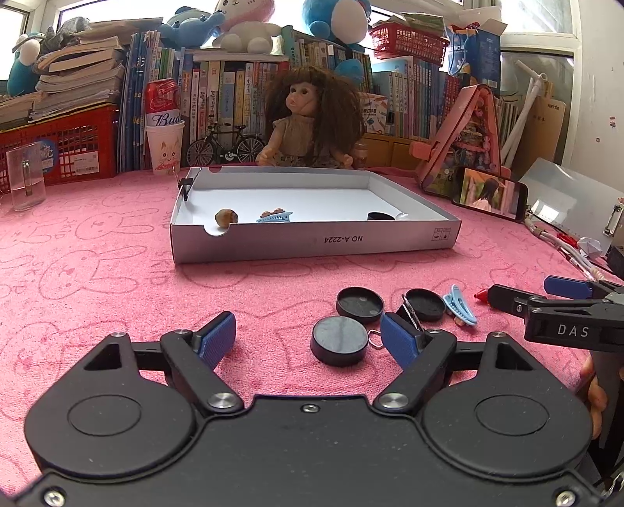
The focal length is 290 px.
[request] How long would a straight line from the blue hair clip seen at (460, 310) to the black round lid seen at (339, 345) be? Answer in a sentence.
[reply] Going straight from the blue hair clip seen at (460, 310) to the black round lid seen at (339, 345) covers 10 centimeters.
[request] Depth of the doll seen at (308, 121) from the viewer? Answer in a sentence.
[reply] From the viewpoint of this photo, the doll seen at (308, 121) is 51 centimeters away.
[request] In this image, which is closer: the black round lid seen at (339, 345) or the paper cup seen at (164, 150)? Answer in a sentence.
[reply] Out of the black round lid seen at (339, 345) and the paper cup seen at (164, 150), closest to the camera is the black round lid.
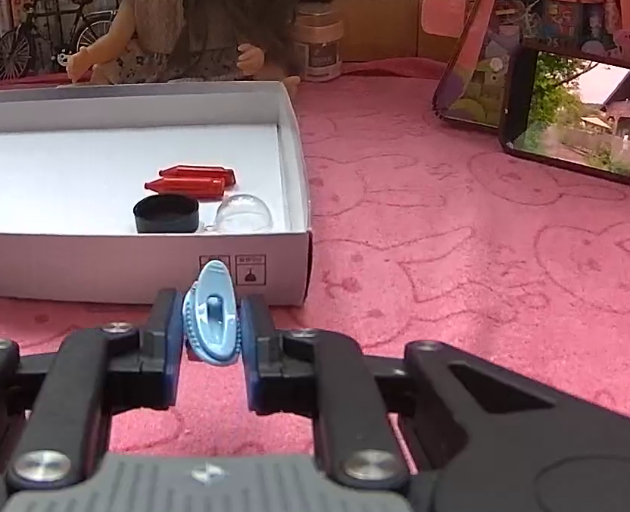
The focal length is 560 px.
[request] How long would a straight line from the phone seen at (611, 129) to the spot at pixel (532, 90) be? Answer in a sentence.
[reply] Going straight from the phone seen at (611, 129) to the spot at pixel (532, 90) covers 6 centimeters.
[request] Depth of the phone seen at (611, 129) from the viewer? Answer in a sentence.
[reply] From the viewpoint of this photo, the phone seen at (611, 129) is 35 centimeters away.
